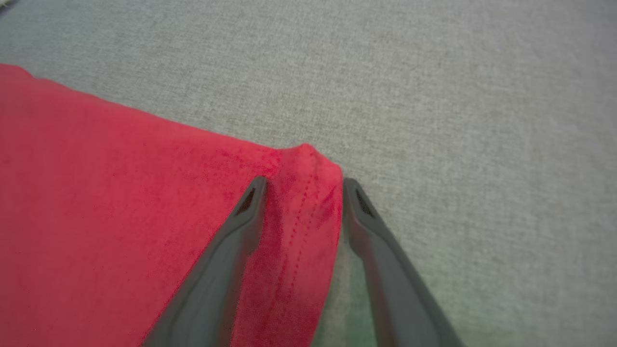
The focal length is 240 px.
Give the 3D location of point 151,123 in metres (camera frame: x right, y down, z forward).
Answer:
(-0.074, -0.022, 0.111)

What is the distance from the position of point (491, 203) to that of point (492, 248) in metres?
0.02

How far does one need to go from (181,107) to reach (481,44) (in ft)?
0.54

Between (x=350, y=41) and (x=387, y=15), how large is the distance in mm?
33

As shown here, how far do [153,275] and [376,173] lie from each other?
98 millimetres

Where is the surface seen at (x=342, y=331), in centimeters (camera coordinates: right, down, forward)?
(1.2, 5.7, 8.2)

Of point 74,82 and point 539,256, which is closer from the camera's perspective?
point 539,256

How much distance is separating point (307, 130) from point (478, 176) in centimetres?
7.7

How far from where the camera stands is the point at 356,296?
0.280 ft

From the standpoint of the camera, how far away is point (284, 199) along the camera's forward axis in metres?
0.10

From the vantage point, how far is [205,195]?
9.9 cm

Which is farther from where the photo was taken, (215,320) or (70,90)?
(70,90)

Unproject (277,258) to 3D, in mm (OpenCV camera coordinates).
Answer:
(-11, 34, 89)

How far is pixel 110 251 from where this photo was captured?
9.2cm

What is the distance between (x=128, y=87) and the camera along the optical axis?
0.12 meters

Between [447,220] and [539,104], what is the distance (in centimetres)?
8.1

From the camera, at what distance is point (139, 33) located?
0.445 ft

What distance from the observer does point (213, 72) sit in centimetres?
12.2

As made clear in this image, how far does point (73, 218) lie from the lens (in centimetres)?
9.7

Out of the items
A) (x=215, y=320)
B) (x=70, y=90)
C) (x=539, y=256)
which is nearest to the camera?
(x=215, y=320)

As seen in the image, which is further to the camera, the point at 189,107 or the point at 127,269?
the point at 189,107

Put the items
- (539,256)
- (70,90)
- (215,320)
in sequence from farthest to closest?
(70,90)
(539,256)
(215,320)

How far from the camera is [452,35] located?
0.427ft
